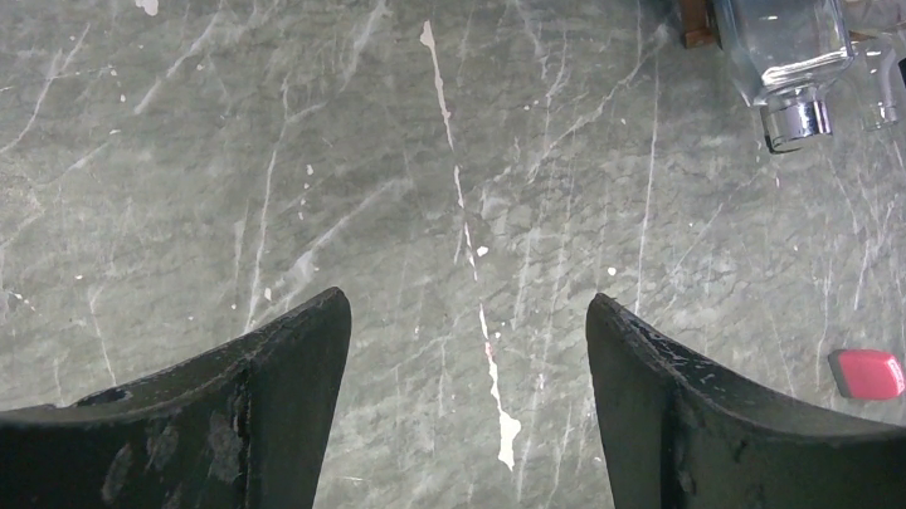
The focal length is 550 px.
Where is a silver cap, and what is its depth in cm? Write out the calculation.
Location: (795, 125)
Opposite edges: (793, 104), (800, 148)
Apparent size = √((800 - 793)² + (148 - 104)²) = 45 px
Actual size ≈ 2.8 cm
Distance = focal length × actual size / apparent size = 550 × 2.8 / 45 = 34.2 cm
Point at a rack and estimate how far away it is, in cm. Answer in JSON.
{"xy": [700, 39], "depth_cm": 50.4}
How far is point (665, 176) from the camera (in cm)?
47.3
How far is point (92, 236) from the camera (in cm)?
29.5
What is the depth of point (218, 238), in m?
0.320
